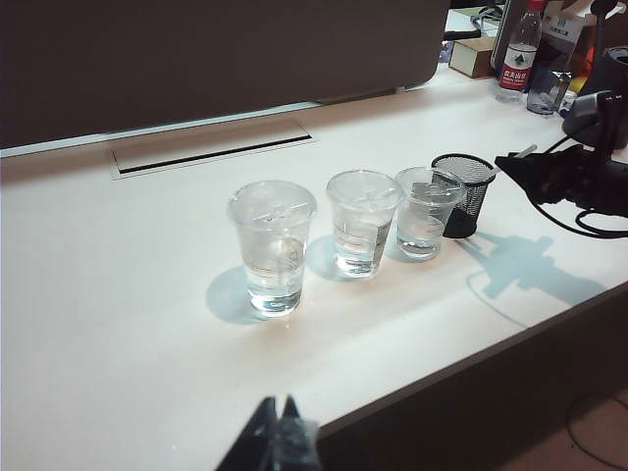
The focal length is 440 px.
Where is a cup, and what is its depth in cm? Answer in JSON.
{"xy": [271, 213], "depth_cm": 46.5}
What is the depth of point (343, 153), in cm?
88.2
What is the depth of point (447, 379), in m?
0.51
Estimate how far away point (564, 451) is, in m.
1.11
